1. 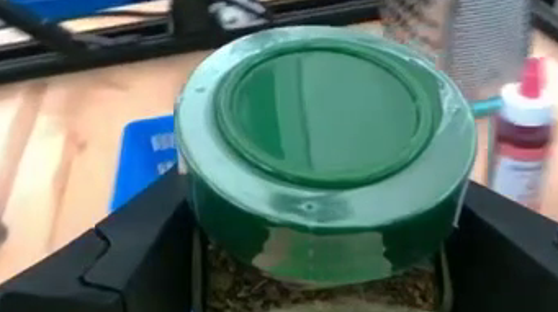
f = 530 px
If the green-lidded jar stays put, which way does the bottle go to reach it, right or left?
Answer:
left
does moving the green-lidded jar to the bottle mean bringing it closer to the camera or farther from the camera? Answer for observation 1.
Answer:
farther
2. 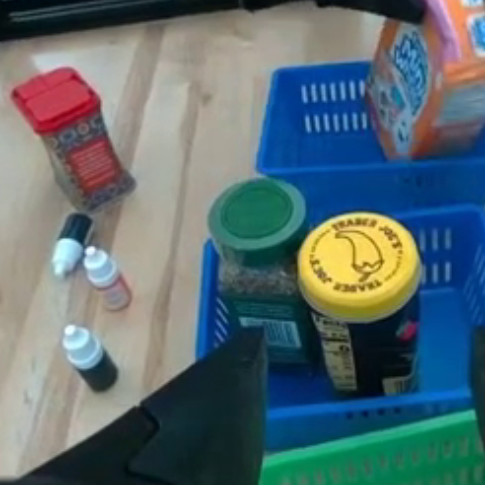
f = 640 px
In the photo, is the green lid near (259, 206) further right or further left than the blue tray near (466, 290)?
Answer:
left
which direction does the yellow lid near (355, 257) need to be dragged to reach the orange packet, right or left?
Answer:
right
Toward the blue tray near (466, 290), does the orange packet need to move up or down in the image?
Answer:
down
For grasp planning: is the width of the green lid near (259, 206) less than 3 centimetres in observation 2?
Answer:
no
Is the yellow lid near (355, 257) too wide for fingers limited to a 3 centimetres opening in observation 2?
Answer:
yes
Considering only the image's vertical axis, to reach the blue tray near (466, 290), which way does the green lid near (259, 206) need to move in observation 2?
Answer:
down
